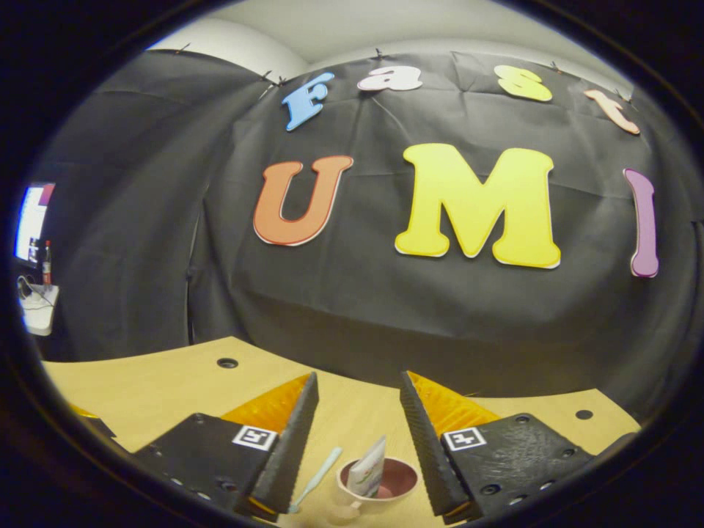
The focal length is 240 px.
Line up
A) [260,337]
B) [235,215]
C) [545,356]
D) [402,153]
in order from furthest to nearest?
[235,215] → [260,337] → [402,153] → [545,356]

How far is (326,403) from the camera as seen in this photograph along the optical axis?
393 millimetres

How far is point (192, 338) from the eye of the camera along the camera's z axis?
760mm

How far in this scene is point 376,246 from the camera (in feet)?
1.745

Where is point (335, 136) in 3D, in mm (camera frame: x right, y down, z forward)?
(-58, -461, 653)

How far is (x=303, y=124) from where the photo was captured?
0.725 metres

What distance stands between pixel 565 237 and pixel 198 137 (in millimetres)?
1290

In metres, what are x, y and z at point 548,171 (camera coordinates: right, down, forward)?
(0.445, -0.250, 0.359)

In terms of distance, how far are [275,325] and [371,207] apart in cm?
42.9

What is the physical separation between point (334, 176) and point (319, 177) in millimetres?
52

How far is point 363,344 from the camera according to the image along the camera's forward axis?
1.637 ft

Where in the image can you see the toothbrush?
(317, 477)

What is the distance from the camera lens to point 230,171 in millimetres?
780

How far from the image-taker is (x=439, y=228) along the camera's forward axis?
1.575 ft

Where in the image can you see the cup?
[378, 484]

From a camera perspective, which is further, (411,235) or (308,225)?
(308,225)

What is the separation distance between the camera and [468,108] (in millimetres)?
469

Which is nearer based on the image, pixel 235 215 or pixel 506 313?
pixel 506 313

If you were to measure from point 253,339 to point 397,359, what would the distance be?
1.419ft
